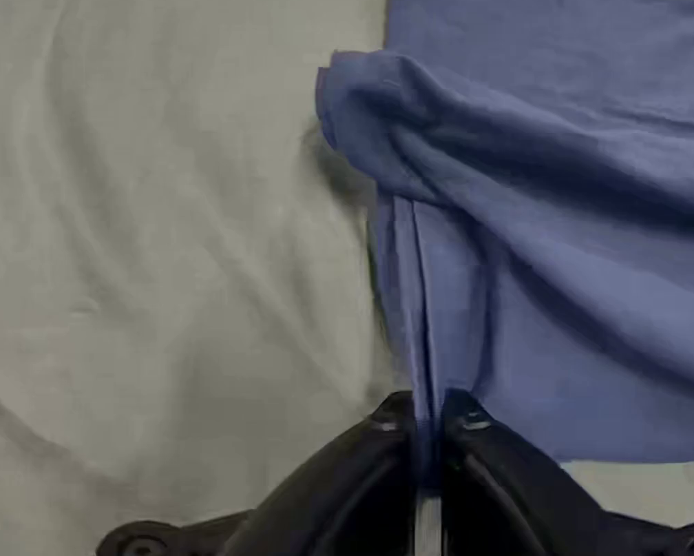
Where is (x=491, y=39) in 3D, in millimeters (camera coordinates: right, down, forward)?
(62, -107, 145)

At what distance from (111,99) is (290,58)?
10.0 cm

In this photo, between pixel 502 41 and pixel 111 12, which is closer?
pixel 502 41

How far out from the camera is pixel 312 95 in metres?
0.15

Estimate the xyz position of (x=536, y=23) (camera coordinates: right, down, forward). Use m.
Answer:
(0.085, -0.118, 0.141)

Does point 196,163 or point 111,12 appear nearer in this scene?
point 196,163

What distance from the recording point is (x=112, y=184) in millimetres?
156

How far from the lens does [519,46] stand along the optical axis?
0.466 feet

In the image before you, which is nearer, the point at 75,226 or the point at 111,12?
the point at 75,226

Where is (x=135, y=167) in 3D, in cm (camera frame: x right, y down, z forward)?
(-9.6, -4.5, 15.6)

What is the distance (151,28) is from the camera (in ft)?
0.60

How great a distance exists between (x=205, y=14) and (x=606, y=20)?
0.718ft

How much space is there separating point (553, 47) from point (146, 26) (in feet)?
0.74

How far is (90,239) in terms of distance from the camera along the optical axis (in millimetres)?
152

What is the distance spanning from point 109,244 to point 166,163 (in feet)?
0.14

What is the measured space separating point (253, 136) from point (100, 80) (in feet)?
0.37

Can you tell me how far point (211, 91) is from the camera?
16.2 cm

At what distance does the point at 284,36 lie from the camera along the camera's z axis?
16.7 centimetres

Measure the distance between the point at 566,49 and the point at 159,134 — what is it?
0.628ft

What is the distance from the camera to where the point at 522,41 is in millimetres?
142

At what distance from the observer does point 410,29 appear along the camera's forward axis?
0.489 ft
